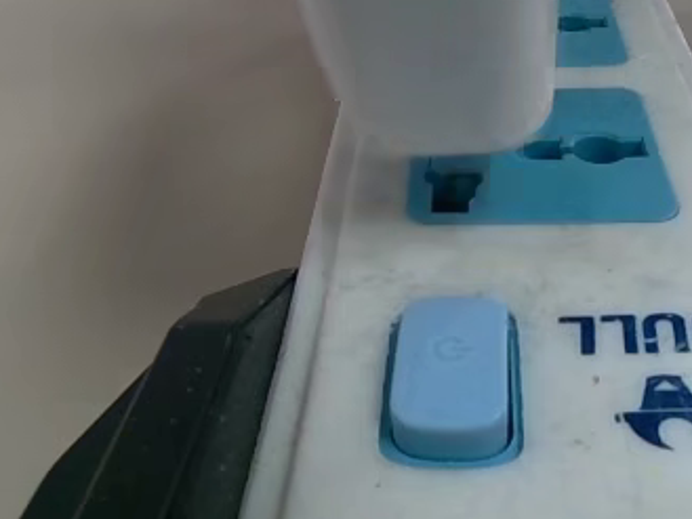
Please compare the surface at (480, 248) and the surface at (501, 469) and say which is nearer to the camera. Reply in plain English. That's the surface at (501, 469).
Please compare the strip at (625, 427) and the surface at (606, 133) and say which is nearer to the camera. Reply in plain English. That's the strip at (625, 427).
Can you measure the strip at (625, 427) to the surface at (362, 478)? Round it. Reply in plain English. I'd say 1 inch.
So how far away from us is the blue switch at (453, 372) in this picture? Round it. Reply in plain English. I'd say 3 inches.
